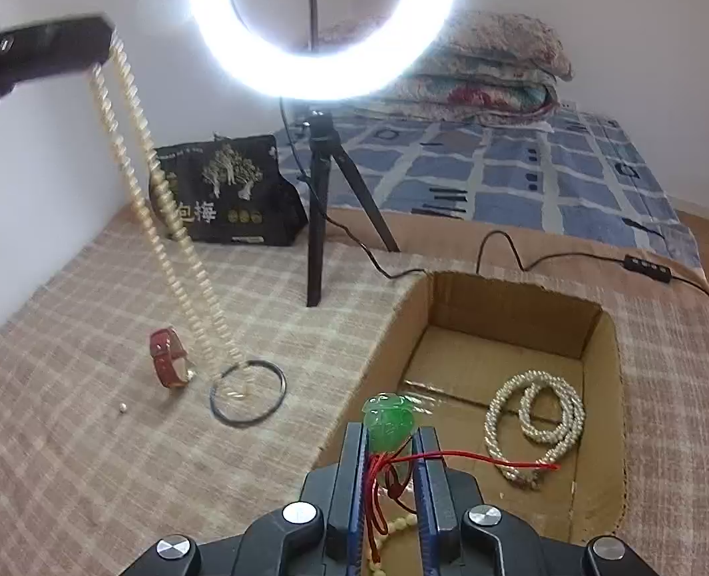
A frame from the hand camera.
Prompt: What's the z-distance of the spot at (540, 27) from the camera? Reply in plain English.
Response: The camera sees the spot at (540, 27) at a depth of 80.3 cm.

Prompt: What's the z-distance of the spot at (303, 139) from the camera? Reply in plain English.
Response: The camera sees the spot at (303, 139) at a depth of 101.5 cm.

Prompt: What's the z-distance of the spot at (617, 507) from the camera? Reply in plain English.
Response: The camera sees the spot at (617, 507) at a depth of 17.1 cm.

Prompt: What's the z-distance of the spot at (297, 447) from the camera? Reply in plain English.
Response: The camera sees the spot at (297, 447) at a depth of 29.7 cm.

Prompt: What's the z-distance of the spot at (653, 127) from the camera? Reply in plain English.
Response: The camera sees the spot at (653, 127) at a depth of 114.6 cm.

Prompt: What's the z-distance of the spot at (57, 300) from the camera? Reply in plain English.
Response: The camera sees the spot at (57, 300) at a depth of 50.7 cm.

